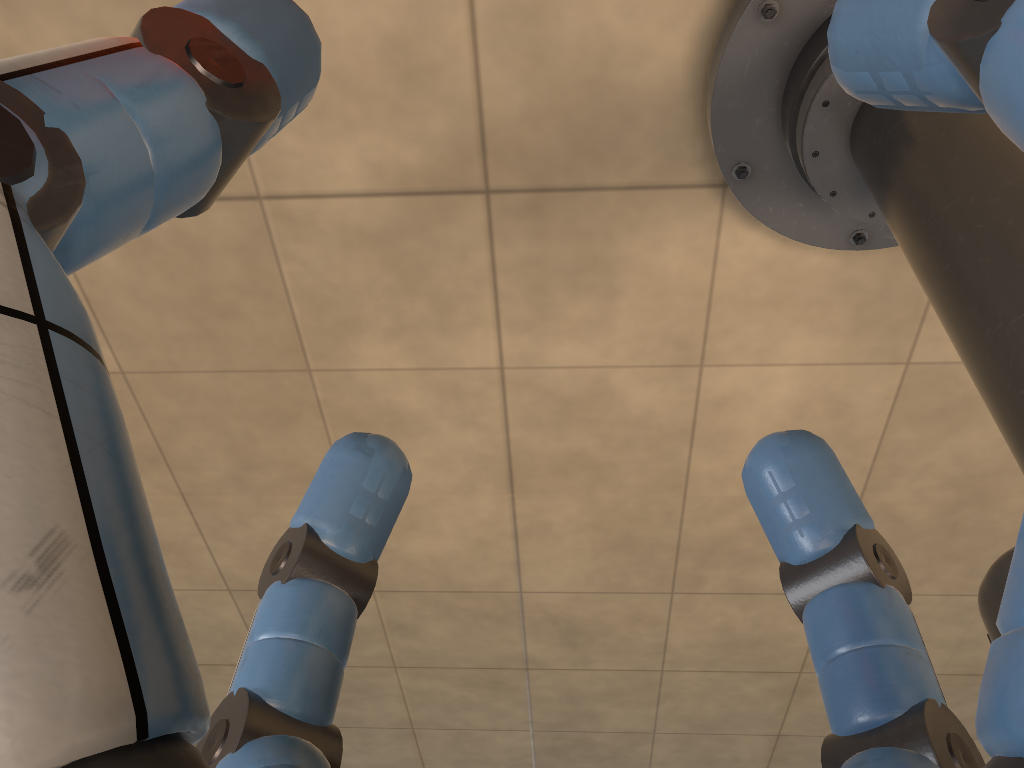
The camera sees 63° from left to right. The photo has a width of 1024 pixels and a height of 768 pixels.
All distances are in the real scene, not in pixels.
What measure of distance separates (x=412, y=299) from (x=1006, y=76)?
1.34m

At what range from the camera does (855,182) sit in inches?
41.88

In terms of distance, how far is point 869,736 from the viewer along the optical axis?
0.410 ft

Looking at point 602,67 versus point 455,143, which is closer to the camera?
point 602,67

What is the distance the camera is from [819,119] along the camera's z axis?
101.0 cm

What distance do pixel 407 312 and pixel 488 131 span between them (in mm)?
358

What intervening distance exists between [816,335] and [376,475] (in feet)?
4.48

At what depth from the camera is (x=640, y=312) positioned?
4.566ft

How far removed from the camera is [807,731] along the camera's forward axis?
235.1 centimetres

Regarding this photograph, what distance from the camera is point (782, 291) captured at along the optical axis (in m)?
1.35

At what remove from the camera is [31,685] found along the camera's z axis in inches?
1.73

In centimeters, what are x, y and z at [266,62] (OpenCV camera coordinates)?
(-2.8, -3.7, 9.6)

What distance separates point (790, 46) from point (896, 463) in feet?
2.93

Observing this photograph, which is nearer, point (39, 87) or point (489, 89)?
point (39, 87)

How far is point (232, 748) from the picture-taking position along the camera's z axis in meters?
0.12

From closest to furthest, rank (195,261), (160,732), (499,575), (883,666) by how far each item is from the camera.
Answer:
(160,732) → (883,666) → (195,261) → (499,575)

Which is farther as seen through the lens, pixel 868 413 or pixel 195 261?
pixel 868 413

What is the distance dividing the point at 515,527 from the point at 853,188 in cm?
100.9

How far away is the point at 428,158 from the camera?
122.1cm

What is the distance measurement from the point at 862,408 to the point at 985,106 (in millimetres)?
1549

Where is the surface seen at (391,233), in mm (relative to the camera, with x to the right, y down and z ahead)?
(-189, -236, 1310)

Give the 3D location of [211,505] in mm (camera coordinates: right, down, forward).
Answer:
(-644, 260, 1788)

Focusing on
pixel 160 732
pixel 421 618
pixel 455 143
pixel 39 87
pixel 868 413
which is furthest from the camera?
pixel 421 618
